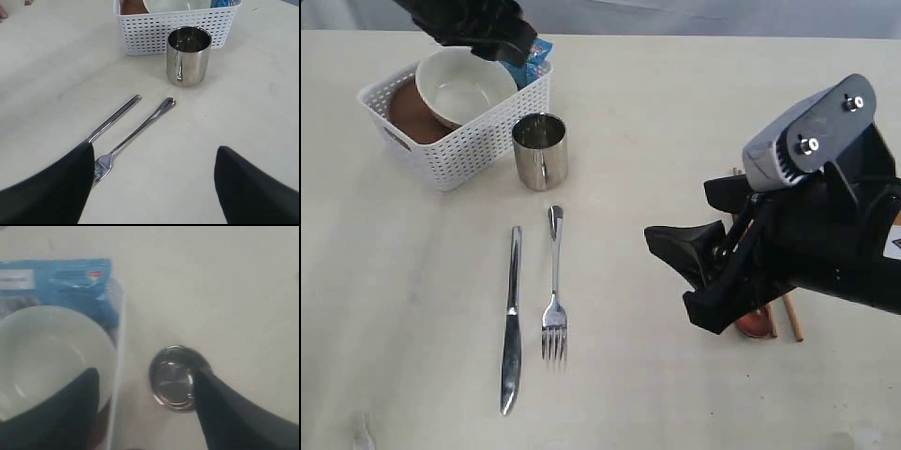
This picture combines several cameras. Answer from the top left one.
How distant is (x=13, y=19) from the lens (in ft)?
1.85

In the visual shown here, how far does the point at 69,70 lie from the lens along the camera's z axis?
44.1cm

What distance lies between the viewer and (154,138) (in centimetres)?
33.8

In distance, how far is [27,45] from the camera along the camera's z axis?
49.5 centimetres

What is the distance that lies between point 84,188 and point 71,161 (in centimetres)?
2.1

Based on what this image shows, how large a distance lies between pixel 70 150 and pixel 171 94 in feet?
0.59

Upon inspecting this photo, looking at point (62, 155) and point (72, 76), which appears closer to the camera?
point (62, 155)

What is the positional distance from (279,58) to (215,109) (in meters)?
0.17

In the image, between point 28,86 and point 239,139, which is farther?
point 28,86

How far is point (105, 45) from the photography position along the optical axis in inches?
18.88

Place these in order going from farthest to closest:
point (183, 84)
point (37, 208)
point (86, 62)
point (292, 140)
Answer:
1. point (86, 62)
2. point (183, 84)
3. point (292, 140)
4. point (37, 208)

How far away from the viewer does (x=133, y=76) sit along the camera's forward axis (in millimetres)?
420

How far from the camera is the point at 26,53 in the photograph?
47.9 cm

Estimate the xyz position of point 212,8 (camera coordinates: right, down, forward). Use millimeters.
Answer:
(102, -151, 372)

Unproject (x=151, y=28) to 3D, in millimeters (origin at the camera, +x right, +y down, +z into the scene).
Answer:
(5, -127, 397)

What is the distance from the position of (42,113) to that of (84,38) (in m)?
0.20

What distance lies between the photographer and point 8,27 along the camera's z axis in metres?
0.55

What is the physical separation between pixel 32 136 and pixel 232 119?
0.31 meters

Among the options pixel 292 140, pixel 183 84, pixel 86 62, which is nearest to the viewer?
pixel 292 140

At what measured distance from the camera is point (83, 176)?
0.10 metres

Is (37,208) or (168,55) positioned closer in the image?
(37,208)

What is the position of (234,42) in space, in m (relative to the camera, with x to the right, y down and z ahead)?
(0.171, -0.120, 0.463)

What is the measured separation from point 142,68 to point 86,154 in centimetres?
33.8
